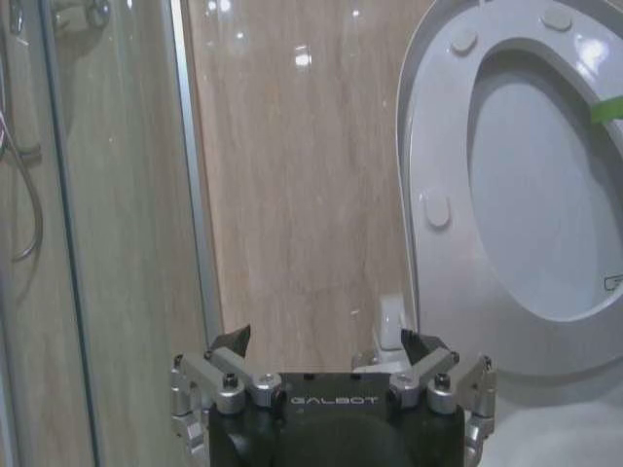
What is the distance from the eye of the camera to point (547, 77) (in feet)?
1.462

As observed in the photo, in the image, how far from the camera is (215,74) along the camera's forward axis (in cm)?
77.1

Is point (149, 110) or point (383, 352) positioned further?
point (149, 110)

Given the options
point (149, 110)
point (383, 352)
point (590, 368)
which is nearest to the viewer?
point (590, 368)

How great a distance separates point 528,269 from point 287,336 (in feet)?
1.643

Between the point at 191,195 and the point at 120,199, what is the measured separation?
189 mm

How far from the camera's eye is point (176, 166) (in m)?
0.710

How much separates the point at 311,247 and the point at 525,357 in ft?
1.497

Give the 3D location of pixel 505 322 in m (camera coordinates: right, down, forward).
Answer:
(0.253, 0.080, 0.410)

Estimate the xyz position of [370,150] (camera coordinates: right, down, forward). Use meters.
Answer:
(0.134, -0.161, 0.740)

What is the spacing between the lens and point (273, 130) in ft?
2.503

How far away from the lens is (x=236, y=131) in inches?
30.39

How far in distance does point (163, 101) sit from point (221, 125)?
13.2 centimetres

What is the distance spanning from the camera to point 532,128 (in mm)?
460

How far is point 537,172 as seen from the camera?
1.496ft

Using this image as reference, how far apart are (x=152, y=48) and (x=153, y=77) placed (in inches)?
1.93

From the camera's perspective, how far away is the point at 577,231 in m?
0.442

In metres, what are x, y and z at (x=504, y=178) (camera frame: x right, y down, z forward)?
(0.285, -0.070, 0.463)

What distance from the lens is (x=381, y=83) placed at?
74.0 cm

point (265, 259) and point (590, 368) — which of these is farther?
point (265, 259)

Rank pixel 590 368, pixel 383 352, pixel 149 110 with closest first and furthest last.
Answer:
pixel 590 368 → pixel 383 352 → pixel 149 110

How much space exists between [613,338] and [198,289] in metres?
0.725

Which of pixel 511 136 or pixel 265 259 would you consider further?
pixel 265 259
